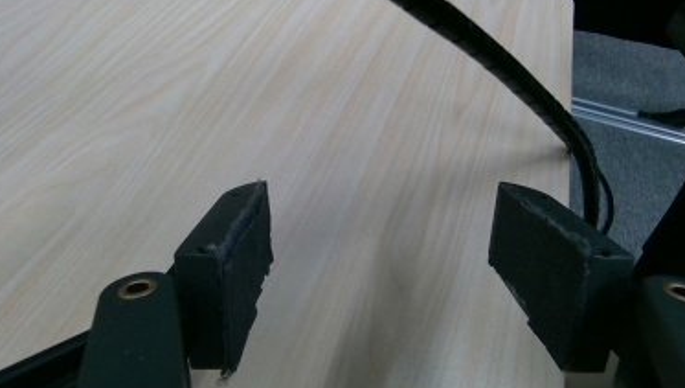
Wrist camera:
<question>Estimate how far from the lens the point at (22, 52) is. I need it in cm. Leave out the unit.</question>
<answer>26.8</answer>
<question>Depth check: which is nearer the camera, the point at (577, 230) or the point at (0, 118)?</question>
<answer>point at (577, 230)</answer>
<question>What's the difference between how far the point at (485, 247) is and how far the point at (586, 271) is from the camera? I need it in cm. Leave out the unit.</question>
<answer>11.9</answer>
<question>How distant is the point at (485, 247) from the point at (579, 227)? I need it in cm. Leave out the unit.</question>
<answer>11.4</answer>
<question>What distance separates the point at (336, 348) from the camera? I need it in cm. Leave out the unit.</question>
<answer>16.0</answer>
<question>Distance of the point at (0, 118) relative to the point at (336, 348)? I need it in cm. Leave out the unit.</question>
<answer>23.3</answer>
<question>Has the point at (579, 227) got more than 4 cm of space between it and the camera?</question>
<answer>Yes</answer>
